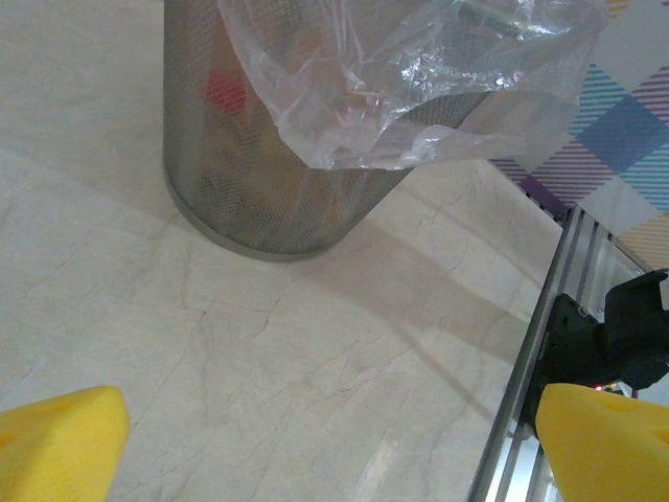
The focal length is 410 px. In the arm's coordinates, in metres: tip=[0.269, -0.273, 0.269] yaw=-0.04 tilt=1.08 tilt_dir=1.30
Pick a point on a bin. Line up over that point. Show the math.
Bin: pixel (240, 185)
Going straight down, the gripper lands at: (192, 483)
Error right in the image ~ -0.010 m (measured in the arm's xy plane; from this camera angle, the point appears right of the landing spot)
Error up in the image ~ 0.191 m
Image right, in the arm's axes = (cos(yaw), sin(yaw)) = (cos(-0.04), sin(-0.04)) = (0.999, -0.040)
Image up, in the arm's axes = (-sin(yaw), cos(yaw)) = (0.040, 0.999)
Move = error right * image right + error up * image up = -0.010 * (0.999, -0.040) + 0.191 * (0.040, 0.999) = (-0.002, 0.191) m
New position = tip + move = (0.269, -0.273) + (-0.002, 0.191) = (0.267, -0.082) m
Length of the move = sqrt((-0.002)**2 + 0.191**2) = 0.191 m
Already lined up (within 0.02 m)? 0.191 >= 0.02, so no
